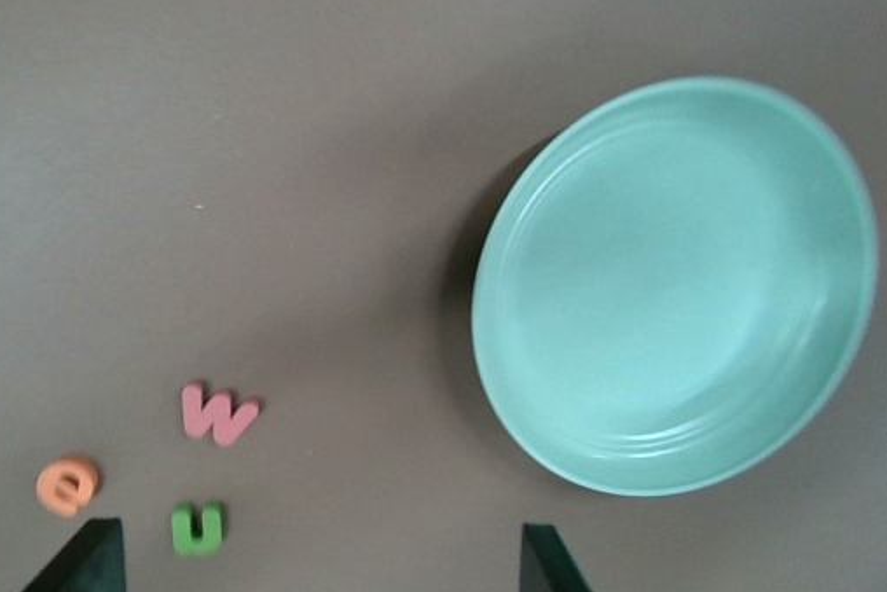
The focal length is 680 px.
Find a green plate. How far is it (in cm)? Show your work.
Position in the image: (674, 285)
Edges: (518, 443), (830, 131)
Span in the image = √((830 - 518)² + (443 - 131)²) = 441 px
Actual span ≈ 20.0 cm
Distance = focal length · actual span / span in the image = 680 · 20.0 / 441 = 30.8 cm
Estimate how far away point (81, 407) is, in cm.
31.5
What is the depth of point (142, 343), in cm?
31.1
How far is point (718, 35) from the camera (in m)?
0.31
